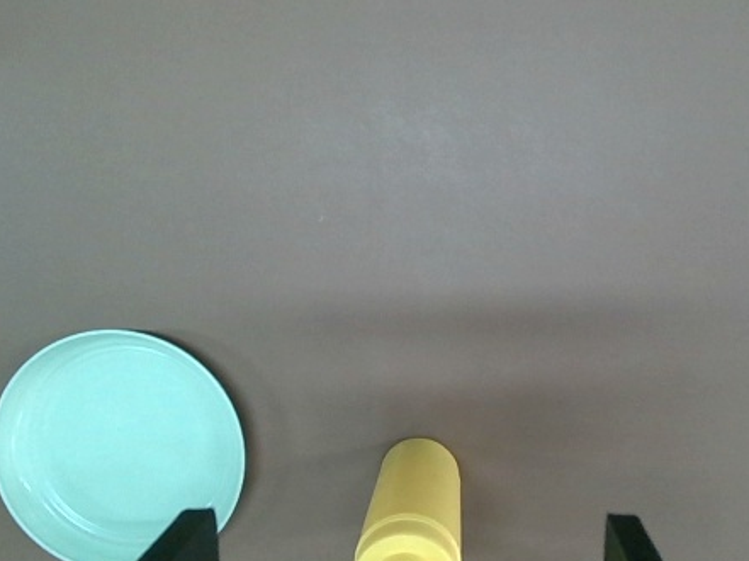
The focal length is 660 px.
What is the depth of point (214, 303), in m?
0.523
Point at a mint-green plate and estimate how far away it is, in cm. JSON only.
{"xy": [114, 437], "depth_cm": 52.8}
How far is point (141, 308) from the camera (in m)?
0.523
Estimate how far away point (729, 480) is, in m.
0.538
